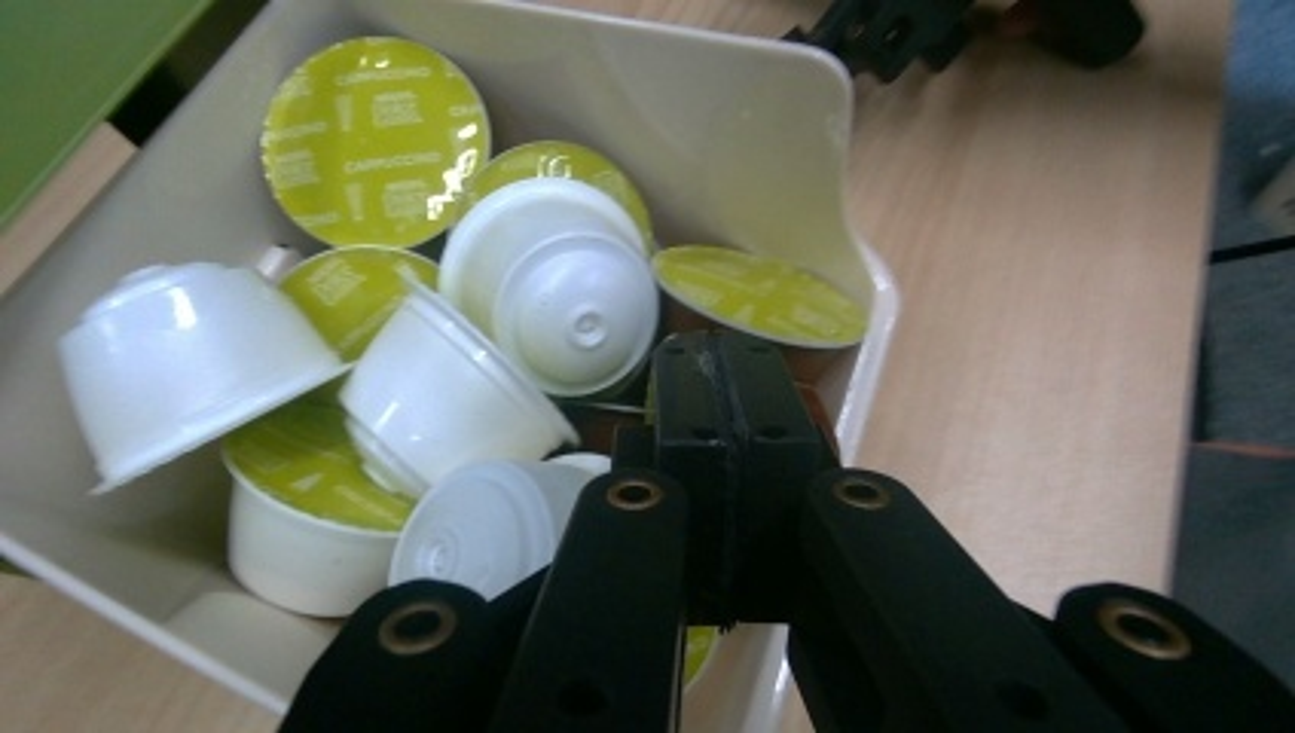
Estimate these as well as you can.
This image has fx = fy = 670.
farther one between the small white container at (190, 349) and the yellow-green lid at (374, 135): the yellow-green lid
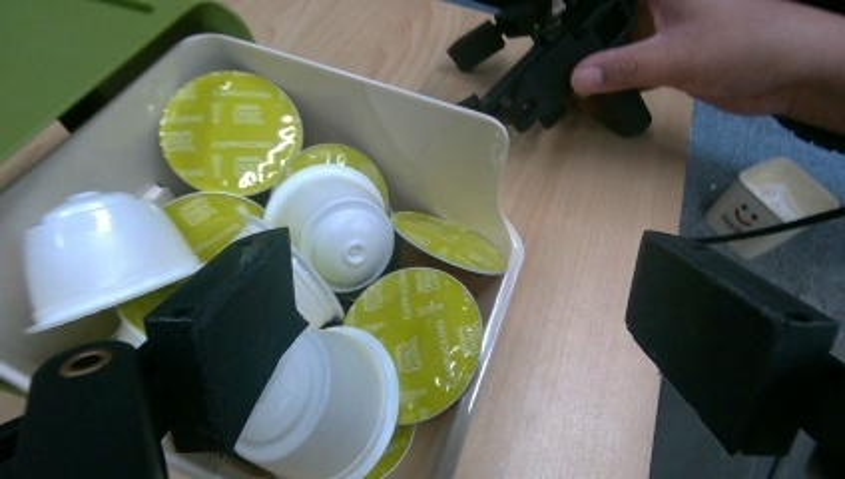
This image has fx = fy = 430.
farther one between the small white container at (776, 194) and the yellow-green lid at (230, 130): the small white container
